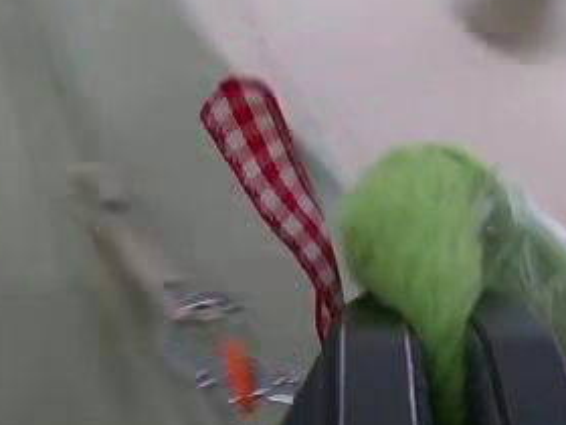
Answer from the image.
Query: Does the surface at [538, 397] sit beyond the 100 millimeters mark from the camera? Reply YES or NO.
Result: NO
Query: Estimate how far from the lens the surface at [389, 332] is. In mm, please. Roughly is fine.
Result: It's about 76 millimeters away.
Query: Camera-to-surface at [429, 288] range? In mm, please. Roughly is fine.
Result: Around 80 millimeters.
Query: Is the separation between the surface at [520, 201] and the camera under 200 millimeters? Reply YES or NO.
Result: YES
